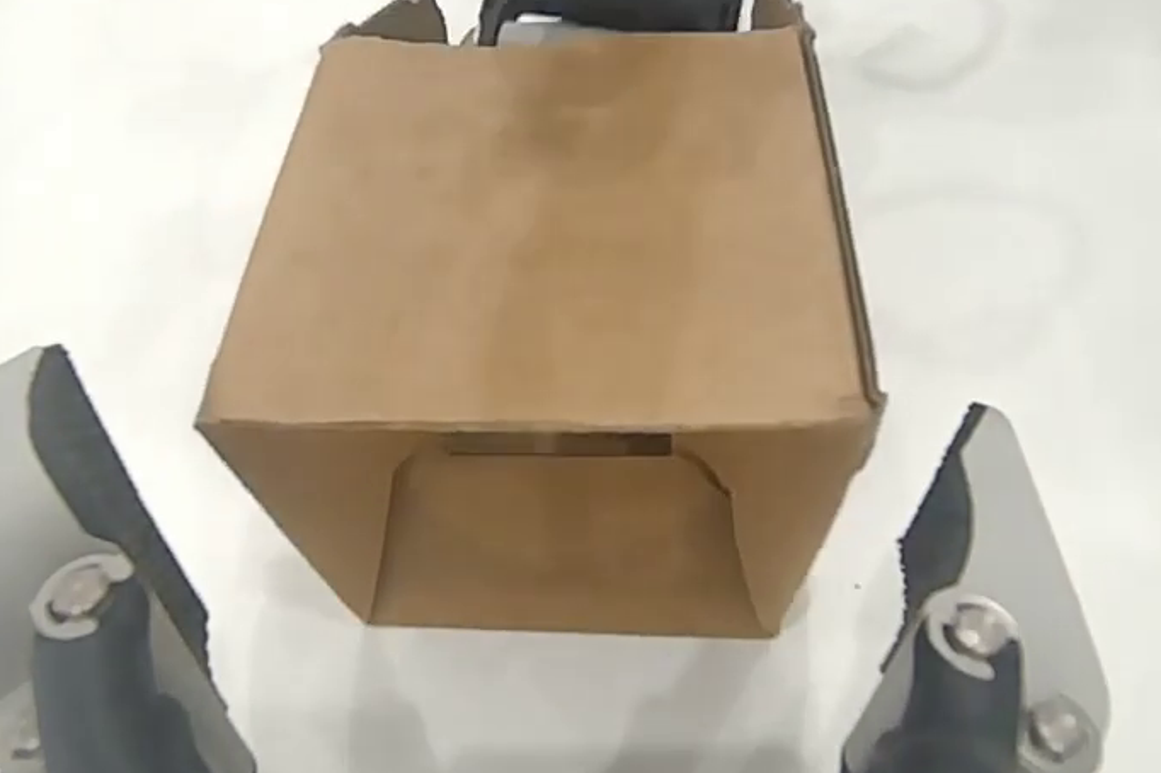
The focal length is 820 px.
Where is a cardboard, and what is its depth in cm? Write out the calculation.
Pixel: (547, 360)
Edges: (227, 330), (861, 296)
Apparent span = sqrt((861 - 227)^2 + (330 - 296)^2) = 635 px
Actual span ≈ 8.2 cm
Depth = focal length * actual span / apparent span = 820 * 8.2 / 635 = 10.6 cm
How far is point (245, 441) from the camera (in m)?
0.104
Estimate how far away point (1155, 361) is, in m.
0.182
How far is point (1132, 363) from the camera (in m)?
0.182
